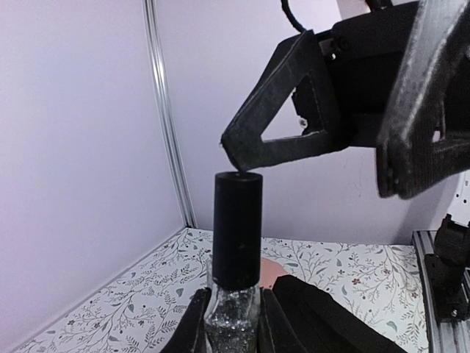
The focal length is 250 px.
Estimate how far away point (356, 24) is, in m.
0.092
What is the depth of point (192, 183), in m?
0.842
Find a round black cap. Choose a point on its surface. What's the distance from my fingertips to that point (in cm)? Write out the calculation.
Where the fingertips would meet: pixel (233, 299), depth ≈ 9.4 cm
Round black cap: pixel (239, 190), depth ≈ 7.0 cm
Ahead = object depth − fingertip depth = 7.0 − 9.4 = -2.4 cm
Right of the fingertips ≈ 0.1 cm
Down from the fingertips ≈ -4.7 cm
Total distance = √(ahead² + right² + down²) = √((-2.4)² + 0.1² + (-4.7)²) = 5.3 cm
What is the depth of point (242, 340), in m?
0.061
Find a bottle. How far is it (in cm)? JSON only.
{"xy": [232, 312], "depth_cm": 6.9}
